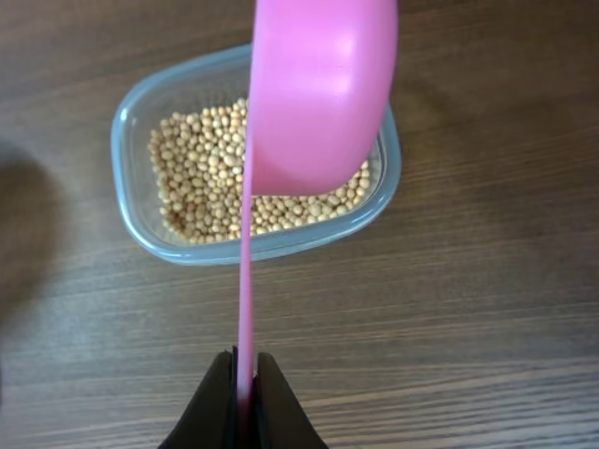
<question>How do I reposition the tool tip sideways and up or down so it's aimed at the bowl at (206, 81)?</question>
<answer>Left: 25 mm and up: 48 mm</answer>
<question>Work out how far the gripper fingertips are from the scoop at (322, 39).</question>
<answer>Roughly 83 mm</answer>
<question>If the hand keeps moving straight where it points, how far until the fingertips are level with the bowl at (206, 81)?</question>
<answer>Roughly 189 mm</answer>
